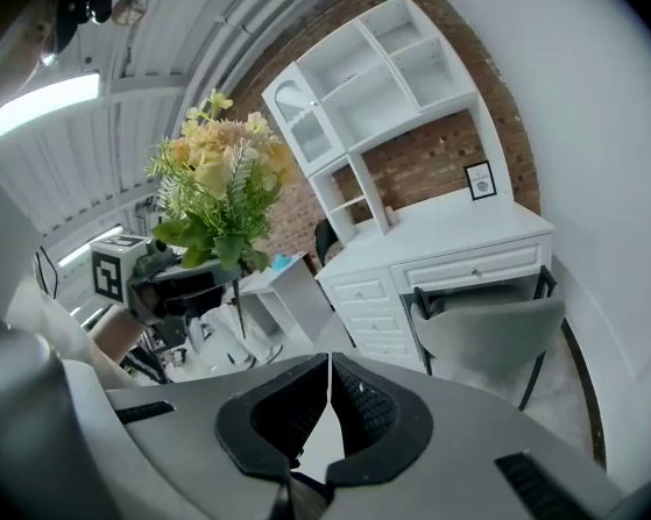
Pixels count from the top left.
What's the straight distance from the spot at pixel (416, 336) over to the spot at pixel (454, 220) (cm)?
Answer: 59.4
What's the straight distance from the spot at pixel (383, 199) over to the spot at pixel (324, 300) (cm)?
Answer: 113.2
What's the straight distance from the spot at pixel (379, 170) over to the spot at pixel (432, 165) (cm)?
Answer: 34.2
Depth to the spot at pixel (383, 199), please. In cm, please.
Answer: 115.7
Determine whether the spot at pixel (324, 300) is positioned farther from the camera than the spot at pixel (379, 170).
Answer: yes
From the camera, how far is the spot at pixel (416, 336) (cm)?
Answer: 77.4
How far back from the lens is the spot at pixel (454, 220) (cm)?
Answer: 68.6
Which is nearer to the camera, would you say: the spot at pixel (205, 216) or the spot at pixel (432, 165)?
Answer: spot at pixel (205, 216)
